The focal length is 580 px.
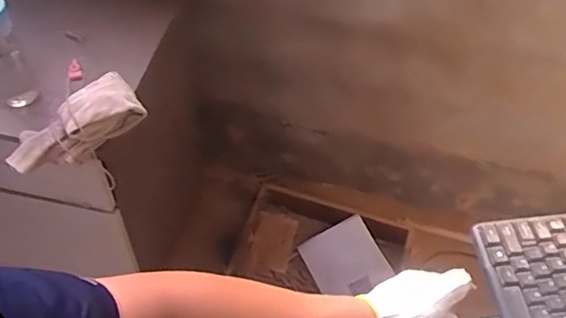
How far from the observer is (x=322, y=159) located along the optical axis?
169.7 cm

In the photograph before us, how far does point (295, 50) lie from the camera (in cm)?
146.2

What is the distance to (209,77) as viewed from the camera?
5.043ft

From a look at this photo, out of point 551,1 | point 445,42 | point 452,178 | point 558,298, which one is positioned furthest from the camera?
point 452,178

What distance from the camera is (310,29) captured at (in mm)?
1408

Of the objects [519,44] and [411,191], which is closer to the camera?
[519,44]

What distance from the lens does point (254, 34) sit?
1.427 metres

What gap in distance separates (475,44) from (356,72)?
0.983ft

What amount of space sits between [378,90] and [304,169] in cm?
35.2

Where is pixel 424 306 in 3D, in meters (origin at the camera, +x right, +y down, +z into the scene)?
(0.134, 0.140, 0.548)

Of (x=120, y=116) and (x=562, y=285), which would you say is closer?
(x=562, y=285)

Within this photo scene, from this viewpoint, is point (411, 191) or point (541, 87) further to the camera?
point (411, 191)

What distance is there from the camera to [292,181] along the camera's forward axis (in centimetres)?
175.7

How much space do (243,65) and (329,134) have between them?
32.7 cm

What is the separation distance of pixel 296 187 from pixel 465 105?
553 mm

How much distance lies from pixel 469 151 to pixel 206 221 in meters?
0.780

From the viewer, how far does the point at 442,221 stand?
170.5 cm

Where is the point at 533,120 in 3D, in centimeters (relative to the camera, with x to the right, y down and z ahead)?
(64.6, -10.0, 148.8)

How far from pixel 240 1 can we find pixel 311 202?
2.185ft

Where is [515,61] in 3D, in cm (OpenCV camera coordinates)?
(56.0, -23.6, 139.5)

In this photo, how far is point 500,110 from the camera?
149.5cm

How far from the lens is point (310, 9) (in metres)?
1.361

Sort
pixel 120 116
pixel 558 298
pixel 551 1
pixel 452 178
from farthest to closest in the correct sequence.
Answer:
1. pixel 452 178
2. pixel 551 1
3. pixel 120 116
4. pixel 558 298
